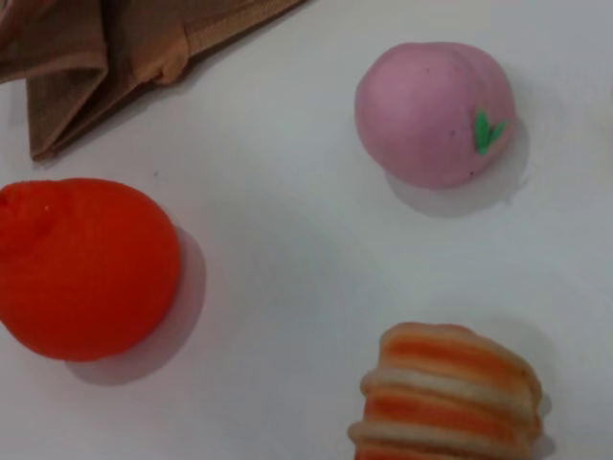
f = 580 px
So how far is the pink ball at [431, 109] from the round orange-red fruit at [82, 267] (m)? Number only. 0.146
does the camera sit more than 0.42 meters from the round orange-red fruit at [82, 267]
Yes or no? No
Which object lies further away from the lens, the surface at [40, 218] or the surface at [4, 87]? surface at [4, 87]
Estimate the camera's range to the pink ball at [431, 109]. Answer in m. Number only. 0.205
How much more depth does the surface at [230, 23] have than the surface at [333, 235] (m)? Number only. 0.052
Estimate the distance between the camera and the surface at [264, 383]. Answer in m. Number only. 0.250
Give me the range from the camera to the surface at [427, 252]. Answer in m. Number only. 0.242
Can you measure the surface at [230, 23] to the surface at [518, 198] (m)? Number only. 0.177
